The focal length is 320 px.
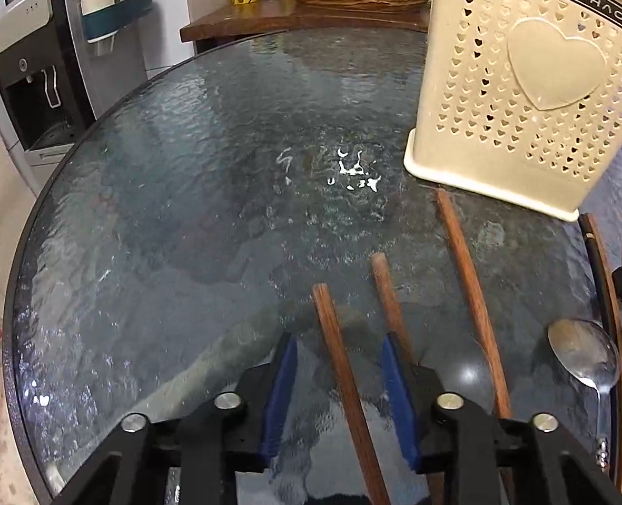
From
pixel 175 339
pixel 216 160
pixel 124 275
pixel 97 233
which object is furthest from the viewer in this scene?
pixel 216 160

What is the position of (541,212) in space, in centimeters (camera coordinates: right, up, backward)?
(15.5, 2.8, -17.7)

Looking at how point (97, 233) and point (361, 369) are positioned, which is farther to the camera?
point (97, 233)

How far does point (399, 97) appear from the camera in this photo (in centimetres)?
27.7

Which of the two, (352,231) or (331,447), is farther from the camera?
(352,231)

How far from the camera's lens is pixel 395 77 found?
1.020ft

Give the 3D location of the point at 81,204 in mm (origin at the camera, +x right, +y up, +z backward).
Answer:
(-179, 38, -203)

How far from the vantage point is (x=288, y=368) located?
9.8 centimetres

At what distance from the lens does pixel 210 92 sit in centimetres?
29.8

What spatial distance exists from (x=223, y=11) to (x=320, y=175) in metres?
0.794

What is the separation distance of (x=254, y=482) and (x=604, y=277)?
221 millimetres

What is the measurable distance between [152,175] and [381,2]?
2.094 ft

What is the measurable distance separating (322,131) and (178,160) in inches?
4.40

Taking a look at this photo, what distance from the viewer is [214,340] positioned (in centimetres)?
13.8

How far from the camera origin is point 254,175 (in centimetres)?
20.7

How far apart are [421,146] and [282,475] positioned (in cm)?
18.9

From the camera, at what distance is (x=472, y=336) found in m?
0.132

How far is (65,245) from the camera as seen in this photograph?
0.584ft

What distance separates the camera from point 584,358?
0.107 metres

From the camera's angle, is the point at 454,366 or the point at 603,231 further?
the point at 603,231

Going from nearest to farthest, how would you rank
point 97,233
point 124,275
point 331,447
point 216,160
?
1. point 331,447
2. point 124,275
3. point 97,233
4. point 216,160

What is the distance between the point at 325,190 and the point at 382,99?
144 millimetres

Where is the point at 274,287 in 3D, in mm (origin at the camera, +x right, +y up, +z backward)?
(-18, -17, -154)
